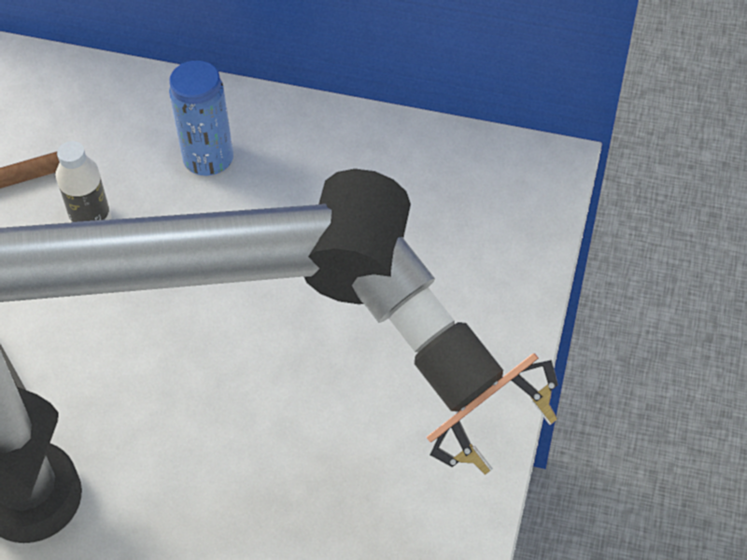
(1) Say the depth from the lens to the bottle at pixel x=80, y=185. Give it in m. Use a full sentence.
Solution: The camera depth at the bottle at pixel x=80, y=185 is 1.54 metres.
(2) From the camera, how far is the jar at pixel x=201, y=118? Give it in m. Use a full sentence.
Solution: The photo places the jar at pixel x=201, y=118 at a depth of 1.57 metres.
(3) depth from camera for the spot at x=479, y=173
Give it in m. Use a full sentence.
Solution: From the viewpoint of this photo, the spot at x=479, y=173 is 1.66 metres away.
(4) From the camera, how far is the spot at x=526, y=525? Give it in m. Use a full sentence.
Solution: From the viewpoint of this photo, the spot at x=526, y=525 is 2.34 metres away.
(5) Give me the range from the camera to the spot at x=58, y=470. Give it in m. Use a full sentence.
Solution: Seen from the camera, the spot at x=58, y=470 lies at a depth of 1.40 metres.
